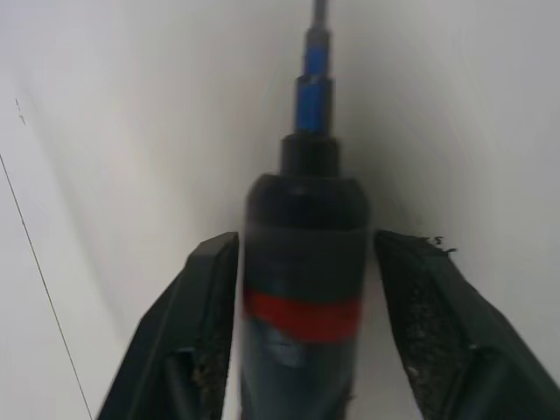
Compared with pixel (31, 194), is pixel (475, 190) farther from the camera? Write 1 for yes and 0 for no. 0
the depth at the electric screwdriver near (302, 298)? 8.3 cm
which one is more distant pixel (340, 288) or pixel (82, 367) pixel (82, 367)
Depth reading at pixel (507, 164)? 8.9 cm
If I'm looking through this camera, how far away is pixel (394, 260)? 8.9 cm
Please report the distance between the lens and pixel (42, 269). 16.9 cm
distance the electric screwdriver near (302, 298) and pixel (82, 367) 14.8 cm
